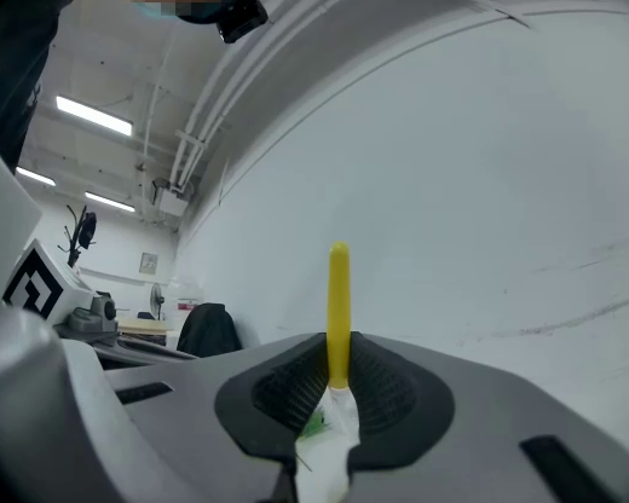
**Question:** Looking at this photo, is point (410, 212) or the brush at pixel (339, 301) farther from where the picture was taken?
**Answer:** point (410, 212)

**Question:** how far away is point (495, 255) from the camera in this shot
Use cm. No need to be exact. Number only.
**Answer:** 27

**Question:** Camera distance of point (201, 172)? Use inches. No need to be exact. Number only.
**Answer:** 106

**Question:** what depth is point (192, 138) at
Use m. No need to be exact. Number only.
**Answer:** 1.53

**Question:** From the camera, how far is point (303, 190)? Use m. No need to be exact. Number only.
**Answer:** 0.77

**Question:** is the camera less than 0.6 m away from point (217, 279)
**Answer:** Nope.

